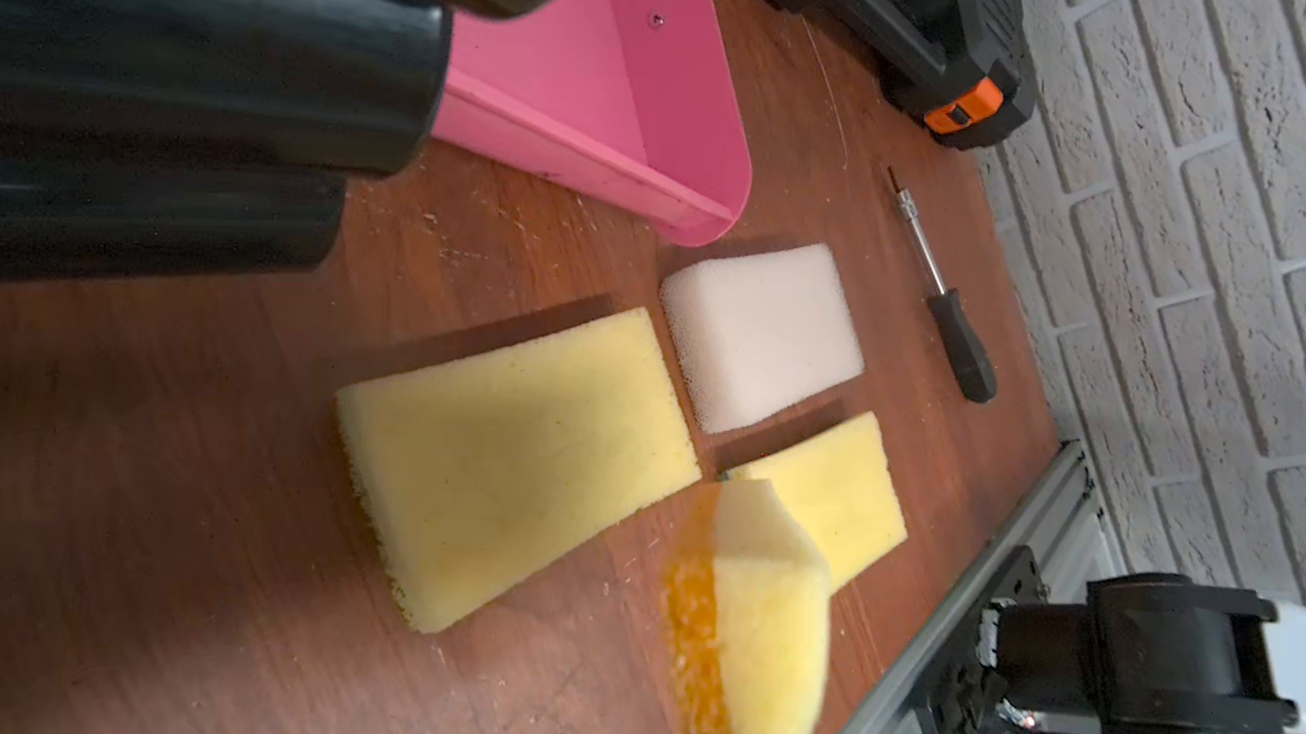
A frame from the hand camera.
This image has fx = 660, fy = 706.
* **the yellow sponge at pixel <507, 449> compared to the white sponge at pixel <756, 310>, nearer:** yellow sponge
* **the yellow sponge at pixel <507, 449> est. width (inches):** 2.6
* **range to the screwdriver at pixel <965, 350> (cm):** 49.5
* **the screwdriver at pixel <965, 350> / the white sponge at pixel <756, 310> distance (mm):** 247
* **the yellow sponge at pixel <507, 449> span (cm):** 11.4
